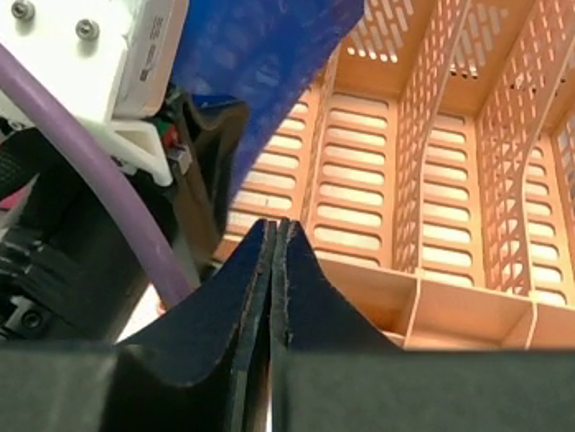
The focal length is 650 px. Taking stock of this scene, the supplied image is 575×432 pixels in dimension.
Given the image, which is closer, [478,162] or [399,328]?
[399,328]

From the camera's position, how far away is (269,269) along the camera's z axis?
11.3cm

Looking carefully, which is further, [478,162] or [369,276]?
[478,162]

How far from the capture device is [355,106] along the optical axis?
2.099ft

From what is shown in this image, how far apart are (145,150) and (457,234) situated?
0.421 meters

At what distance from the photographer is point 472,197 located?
0.591 m

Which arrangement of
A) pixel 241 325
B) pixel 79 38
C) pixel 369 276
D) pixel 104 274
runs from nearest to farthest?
pixel 241 325 → pixel 79 38 → pixel 104 274 → pixel 369 276

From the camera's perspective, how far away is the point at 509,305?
17.36 inches

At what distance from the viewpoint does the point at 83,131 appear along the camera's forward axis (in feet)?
0.479

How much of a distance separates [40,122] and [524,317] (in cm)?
38.1

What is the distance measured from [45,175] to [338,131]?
0.427 meters

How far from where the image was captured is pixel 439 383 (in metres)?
0.033

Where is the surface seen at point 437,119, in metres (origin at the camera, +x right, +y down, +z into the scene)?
(0.151, -0.097, 0.643)

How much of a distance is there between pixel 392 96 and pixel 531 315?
0.951 ft

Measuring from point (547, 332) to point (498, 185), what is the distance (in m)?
0.144

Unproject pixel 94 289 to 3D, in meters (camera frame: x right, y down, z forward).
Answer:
(-0.062, 0.023, 0.211)

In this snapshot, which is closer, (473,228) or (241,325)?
(241,325)

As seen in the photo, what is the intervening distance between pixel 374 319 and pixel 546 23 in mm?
271

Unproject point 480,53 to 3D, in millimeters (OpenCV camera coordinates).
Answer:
(178, -150, 582)

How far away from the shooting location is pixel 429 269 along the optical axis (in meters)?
0.543

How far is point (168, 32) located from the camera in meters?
0.180

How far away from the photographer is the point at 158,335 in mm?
85

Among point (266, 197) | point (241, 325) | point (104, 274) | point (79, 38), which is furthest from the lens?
point (266, 197)
